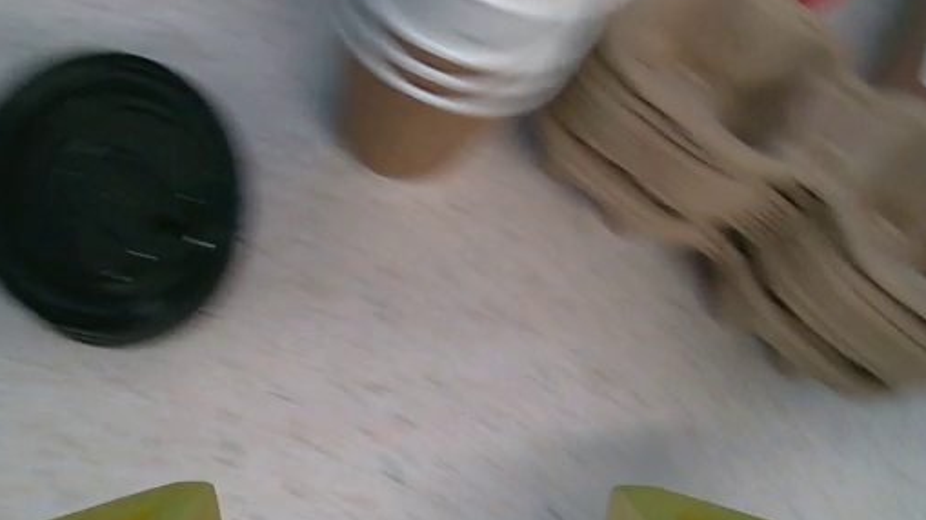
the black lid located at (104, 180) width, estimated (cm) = 9
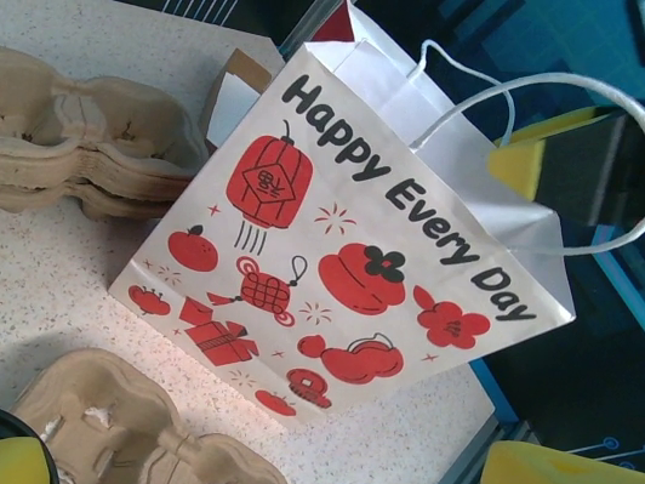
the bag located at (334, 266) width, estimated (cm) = 20
